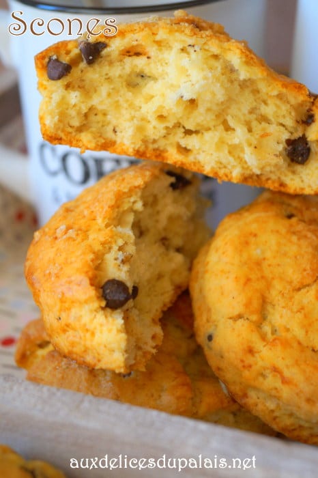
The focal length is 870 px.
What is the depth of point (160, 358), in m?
0.233
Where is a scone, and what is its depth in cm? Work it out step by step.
Location: (151, 386)
Edge pixels: (16, 351), (273, 433)
Size in pixels = sqrt((273 - 16)**2 + (433 - 351)**2) = 270 px
Physical size ~ 7.1 cm
Distance = focal length * physical size / size in pixels = 870 * 7.1 / 270 = 22.9 cm
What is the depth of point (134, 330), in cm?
22.3
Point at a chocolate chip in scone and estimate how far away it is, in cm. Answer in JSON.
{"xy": [117, 293], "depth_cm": 21.7}
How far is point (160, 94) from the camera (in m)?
0.236
